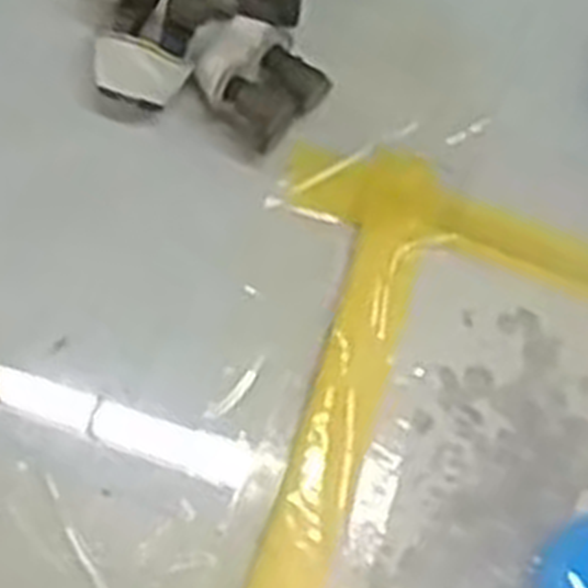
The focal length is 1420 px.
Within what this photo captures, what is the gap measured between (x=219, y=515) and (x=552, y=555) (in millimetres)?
71

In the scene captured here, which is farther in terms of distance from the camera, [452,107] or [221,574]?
[452,107]

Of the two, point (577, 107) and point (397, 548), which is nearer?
point (397, 548)

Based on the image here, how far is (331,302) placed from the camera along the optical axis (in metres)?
0.319

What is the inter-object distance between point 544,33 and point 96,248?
0.394 ft

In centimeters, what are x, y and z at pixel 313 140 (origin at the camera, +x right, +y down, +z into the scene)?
(0.4, -3.5, 32.7)

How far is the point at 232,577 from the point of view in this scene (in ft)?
0.991

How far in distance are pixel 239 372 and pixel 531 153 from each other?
86 mm

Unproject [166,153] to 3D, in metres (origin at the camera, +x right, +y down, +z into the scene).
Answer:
(-0.029, -0.032, 0.325)

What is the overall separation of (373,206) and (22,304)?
8.2cm

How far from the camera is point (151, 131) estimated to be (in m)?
0.325

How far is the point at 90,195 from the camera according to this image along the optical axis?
0.321m

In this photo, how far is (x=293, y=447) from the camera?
31.0cm

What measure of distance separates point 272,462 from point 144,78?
0.295ft

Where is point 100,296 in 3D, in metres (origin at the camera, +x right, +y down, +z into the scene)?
(-0.043, 0.001, 0.315)

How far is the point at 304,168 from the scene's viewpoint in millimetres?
326

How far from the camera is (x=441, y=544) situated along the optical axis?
30.7cm

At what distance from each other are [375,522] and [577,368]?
58mm

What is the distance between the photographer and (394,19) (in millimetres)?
341

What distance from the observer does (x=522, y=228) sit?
32.9 centimetres

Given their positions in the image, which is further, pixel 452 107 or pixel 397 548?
pixel 452 107
